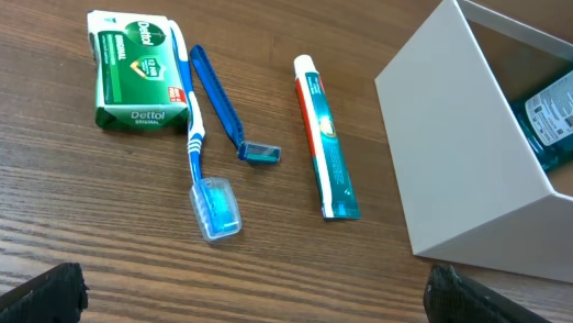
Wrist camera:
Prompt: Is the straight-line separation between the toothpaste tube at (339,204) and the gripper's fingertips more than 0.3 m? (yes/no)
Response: No.

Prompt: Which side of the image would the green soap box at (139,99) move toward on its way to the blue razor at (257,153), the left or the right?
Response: right

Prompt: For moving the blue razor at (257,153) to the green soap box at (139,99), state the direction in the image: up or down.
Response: up

